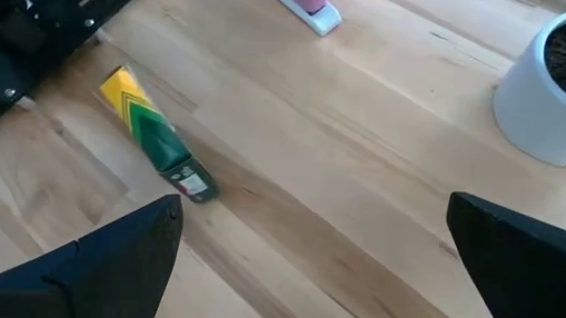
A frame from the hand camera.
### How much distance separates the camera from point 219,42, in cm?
37.5 centimeters

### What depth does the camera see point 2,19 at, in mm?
336 millimeters

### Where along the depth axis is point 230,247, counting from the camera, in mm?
297 millimeters

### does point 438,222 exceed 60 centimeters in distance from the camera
no

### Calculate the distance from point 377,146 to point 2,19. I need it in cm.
36.7 centimeters

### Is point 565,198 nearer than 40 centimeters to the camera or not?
yes

